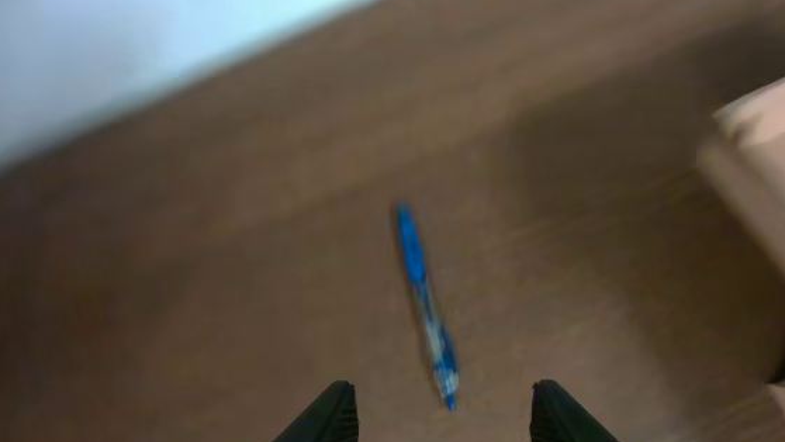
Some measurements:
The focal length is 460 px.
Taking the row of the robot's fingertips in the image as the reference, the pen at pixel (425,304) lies above it.
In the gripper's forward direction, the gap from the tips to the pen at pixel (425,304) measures 18.2cm.
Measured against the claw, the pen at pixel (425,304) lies left.
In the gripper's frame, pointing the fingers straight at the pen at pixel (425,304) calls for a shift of 1.6cm left and 9.8cm down.
